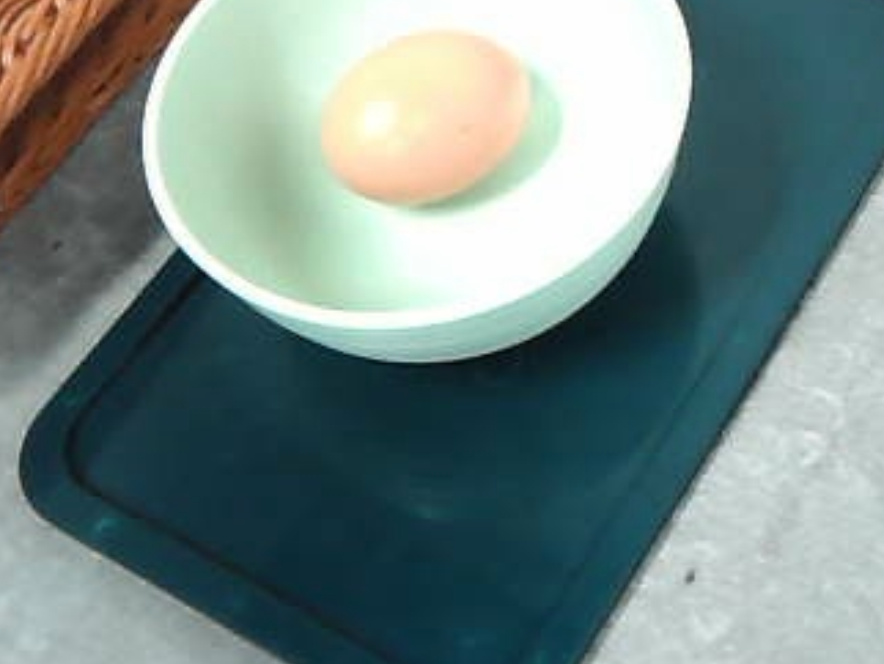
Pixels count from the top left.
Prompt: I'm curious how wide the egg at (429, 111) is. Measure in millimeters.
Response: Roughly 55 millimeters.

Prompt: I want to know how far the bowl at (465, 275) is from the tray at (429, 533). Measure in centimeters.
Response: Roughly 7.4 centimeters.

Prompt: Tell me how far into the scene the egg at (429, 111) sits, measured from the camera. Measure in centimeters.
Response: Roughly 32.7 centimeters.

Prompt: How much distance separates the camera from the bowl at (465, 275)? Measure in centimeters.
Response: Roughly 34.0 centimeters.

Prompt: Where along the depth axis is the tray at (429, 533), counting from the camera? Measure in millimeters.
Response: Roughly 316 millimeters.

